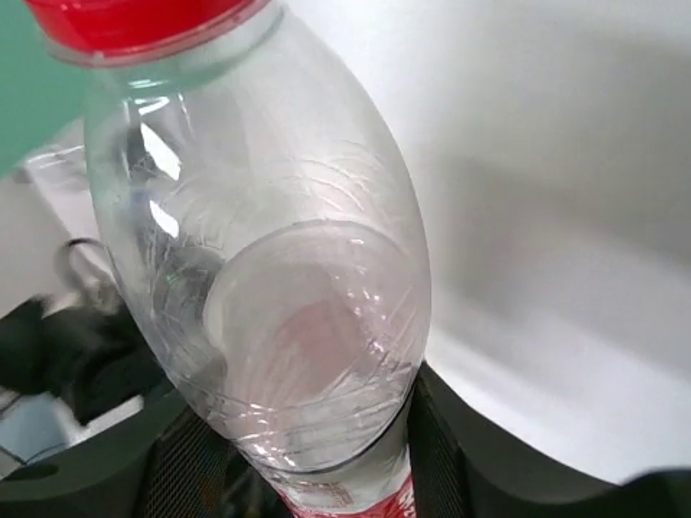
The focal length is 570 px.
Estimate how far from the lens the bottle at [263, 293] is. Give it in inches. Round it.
Looks like 4 inches.
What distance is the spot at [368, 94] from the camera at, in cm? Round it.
It's 23 centimeters away.
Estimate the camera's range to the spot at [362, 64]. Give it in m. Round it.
I'd say 0.22 meters.
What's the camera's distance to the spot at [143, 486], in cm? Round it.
8 centimeters or so.
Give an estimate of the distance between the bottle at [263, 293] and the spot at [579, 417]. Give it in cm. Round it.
Roughly 23 centimeters in a straight line.
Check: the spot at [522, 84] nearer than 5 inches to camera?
No.
